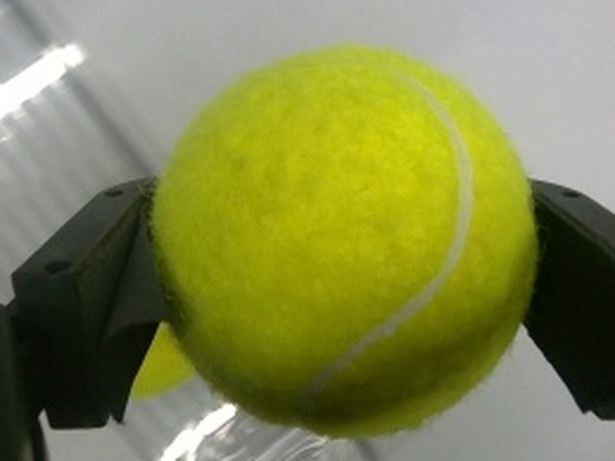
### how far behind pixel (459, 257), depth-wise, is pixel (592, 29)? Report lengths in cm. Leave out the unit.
15

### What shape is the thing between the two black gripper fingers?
It is round, like a sphere.

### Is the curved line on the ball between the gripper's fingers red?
No, it's white.

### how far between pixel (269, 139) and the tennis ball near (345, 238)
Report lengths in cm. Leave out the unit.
2

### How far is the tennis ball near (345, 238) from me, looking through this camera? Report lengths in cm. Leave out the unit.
8

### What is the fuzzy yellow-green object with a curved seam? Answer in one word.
Ball

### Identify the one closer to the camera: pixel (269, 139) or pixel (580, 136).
pixel (269, 139)

